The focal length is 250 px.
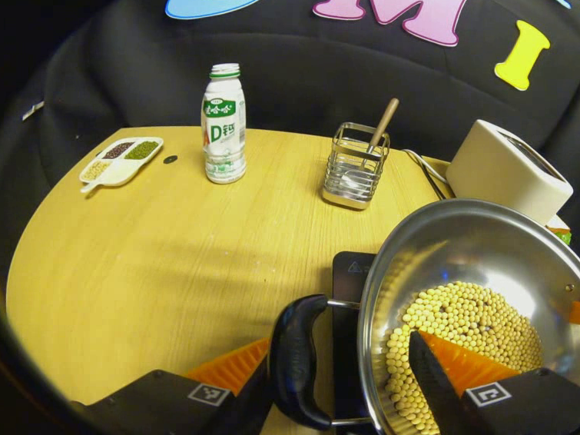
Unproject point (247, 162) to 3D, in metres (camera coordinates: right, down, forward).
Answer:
(-0.078, -0.110, 0.426)

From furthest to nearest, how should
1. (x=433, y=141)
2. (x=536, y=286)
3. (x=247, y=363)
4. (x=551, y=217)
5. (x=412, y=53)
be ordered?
(x=433, y=141), (x=412, y=53), (x=551, y=217), (x=536, y=286), (x=247, y=363)

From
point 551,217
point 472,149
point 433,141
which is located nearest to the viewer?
point 551,217

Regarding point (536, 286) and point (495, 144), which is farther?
point (495, 144)

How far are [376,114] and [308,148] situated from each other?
0.23 m

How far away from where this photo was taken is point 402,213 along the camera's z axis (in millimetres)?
342

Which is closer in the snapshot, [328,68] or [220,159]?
[220,159]

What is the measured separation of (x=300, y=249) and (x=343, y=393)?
7.40 inches

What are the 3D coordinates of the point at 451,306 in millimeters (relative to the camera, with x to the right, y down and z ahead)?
(139, 92, 171)

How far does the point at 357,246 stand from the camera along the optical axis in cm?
28.8

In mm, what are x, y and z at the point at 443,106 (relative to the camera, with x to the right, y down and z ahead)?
(382, -345, 493)

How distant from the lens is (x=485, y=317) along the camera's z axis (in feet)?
0.51

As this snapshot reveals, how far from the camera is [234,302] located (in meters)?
0.23

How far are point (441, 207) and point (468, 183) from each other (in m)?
0.25

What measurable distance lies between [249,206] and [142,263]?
170 millimetres

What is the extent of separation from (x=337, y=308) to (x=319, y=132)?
54.0 centimetres

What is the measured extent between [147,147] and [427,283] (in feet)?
1.73

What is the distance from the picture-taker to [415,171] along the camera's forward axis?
1.459 ft

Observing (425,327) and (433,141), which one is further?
(433,141)

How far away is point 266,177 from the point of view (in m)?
0.40

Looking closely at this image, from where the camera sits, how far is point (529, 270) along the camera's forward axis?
0.16 meters

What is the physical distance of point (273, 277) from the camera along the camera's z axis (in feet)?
0.84

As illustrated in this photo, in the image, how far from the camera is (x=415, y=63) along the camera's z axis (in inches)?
16.78
